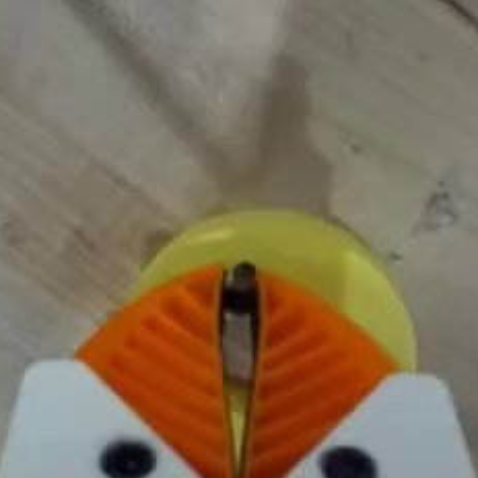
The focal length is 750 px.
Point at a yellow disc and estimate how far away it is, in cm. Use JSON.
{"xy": [299, 248], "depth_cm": 21.4}
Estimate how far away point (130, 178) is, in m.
0.23
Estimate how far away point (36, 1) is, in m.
0.21
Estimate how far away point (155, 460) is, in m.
0.14
